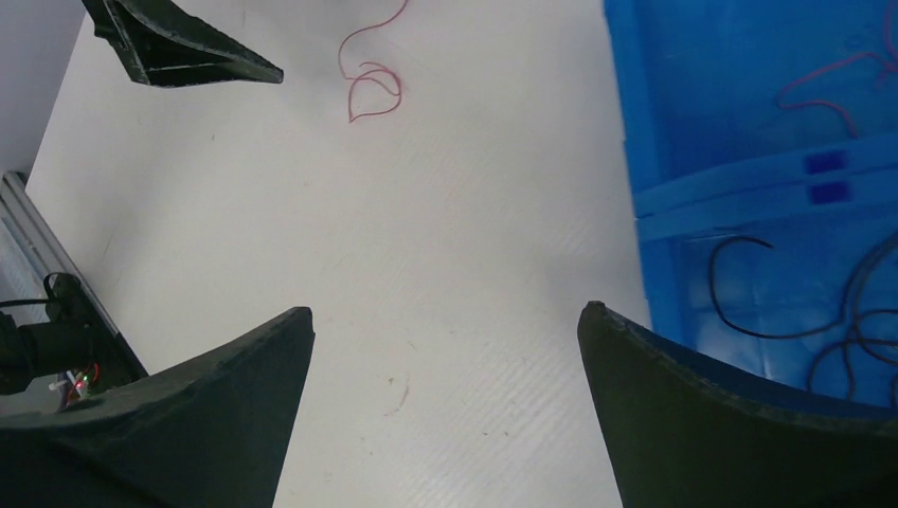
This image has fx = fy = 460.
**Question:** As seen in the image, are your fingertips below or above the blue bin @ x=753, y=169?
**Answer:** below

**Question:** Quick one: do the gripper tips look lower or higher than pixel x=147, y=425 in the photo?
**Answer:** higher

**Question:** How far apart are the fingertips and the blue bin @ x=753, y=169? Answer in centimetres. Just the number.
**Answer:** 12.3

